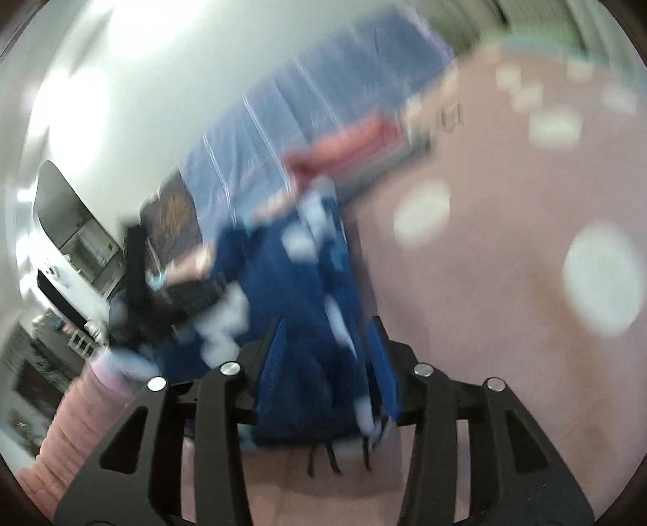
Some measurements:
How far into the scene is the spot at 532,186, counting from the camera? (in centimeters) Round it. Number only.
14
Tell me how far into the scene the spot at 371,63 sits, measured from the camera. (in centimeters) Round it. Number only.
80
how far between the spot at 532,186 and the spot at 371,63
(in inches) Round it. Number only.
40
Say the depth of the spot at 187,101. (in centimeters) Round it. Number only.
103
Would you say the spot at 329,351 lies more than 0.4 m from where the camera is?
no
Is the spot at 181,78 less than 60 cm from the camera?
no
